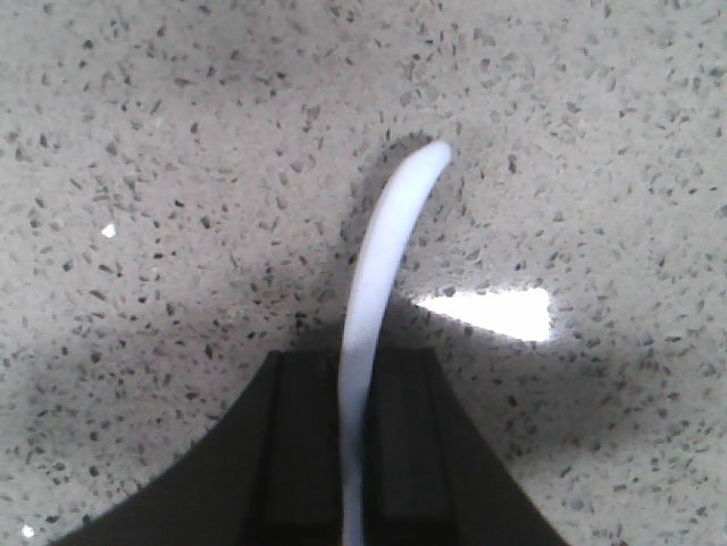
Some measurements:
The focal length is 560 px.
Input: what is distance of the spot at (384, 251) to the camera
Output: Roughly 0.109 metres from the viewpoint.
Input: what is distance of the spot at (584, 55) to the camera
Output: Roughly 0.135 metres from the viewpoint.
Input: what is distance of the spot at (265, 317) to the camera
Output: Roughly 0.137 metres from the viewpoint.
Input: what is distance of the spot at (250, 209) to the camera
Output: Roughly 0.135 metres from the viewpoint.
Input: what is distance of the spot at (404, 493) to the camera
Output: Roughly 0.071 metres from the viewpoint.
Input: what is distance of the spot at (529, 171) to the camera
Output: Roughly 0.137 metres from the viewpoint.
